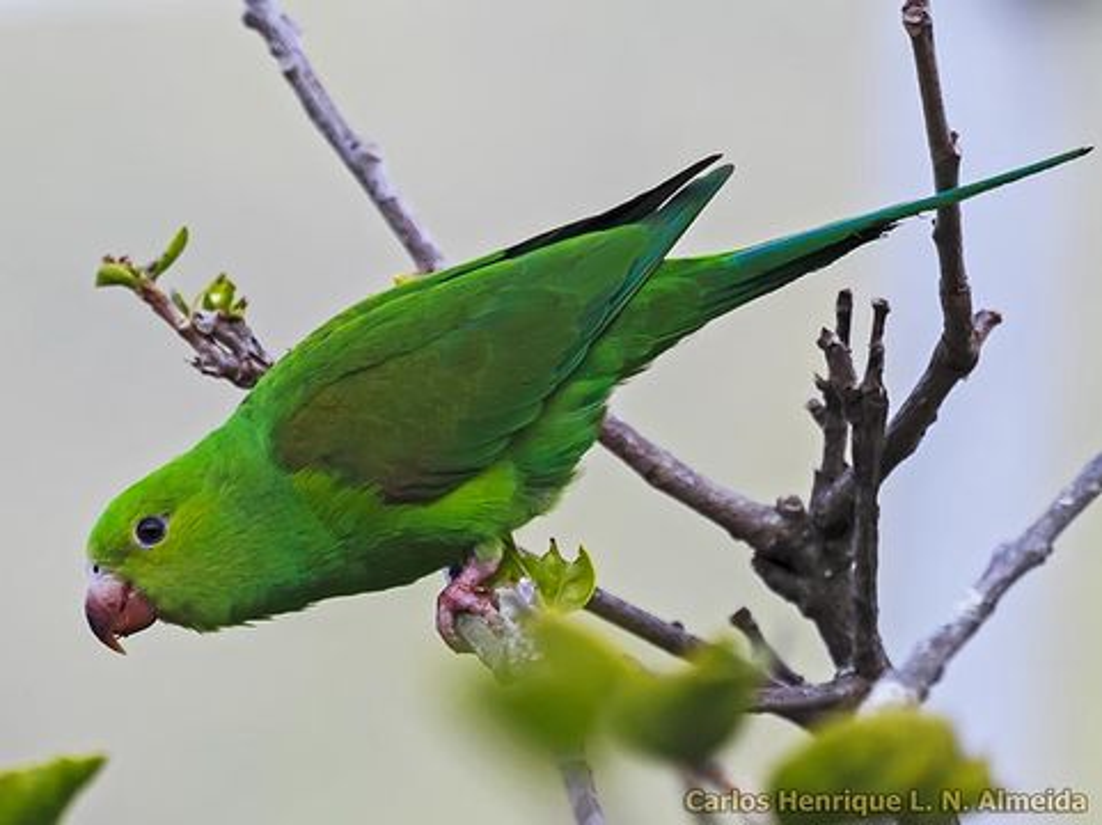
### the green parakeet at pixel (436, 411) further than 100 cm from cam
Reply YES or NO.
NO

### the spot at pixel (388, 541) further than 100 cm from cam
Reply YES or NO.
NO

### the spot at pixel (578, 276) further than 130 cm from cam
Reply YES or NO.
NO

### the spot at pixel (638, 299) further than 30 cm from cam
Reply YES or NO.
YES

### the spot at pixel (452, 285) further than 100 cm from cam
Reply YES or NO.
NO

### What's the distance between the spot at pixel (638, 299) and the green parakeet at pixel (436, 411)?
About 5.4 cm, straight-line.

